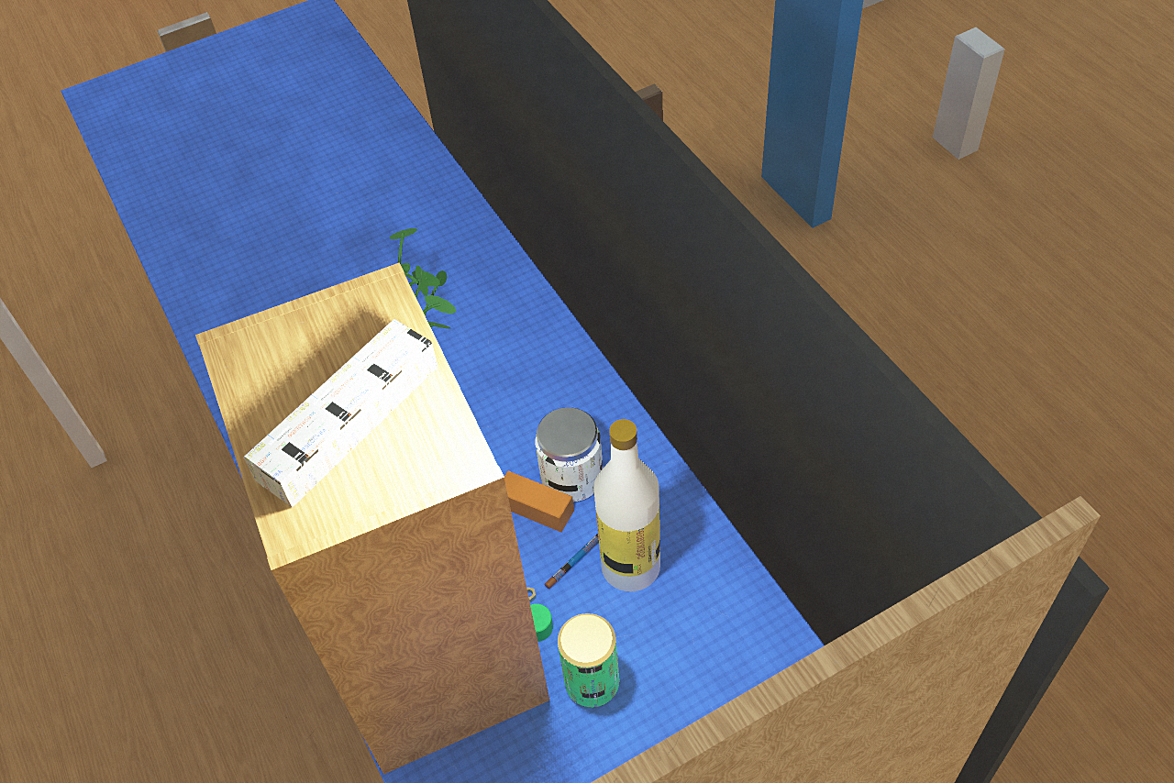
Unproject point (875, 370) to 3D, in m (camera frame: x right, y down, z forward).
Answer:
(0.333, -0.024, 1.378)

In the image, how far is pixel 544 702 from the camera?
1.433 metres

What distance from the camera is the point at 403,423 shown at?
108.6 cm

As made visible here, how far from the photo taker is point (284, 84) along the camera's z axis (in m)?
2.175

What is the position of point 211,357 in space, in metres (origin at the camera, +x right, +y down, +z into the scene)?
(-0.360, -0.033, 1.147)

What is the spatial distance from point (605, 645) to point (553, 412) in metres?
0.343

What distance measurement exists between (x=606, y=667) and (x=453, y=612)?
0.812 ft

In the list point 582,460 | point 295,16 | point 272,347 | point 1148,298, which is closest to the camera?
point 272,347

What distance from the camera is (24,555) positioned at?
2.681m

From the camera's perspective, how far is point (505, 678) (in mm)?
1339

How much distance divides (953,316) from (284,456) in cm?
225.8

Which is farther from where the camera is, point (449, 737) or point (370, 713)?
point (449, 737)

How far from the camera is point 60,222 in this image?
3.332 metres

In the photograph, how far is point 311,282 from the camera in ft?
6.144

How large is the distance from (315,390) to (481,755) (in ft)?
1.736

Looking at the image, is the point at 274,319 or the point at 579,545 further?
the point at 579,545

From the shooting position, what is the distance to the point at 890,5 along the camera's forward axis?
12.178ft

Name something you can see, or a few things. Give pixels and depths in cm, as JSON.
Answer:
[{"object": "block", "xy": [538, 501], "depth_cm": 156.0}, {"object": "pen", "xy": [572, 562], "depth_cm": 153.6}]
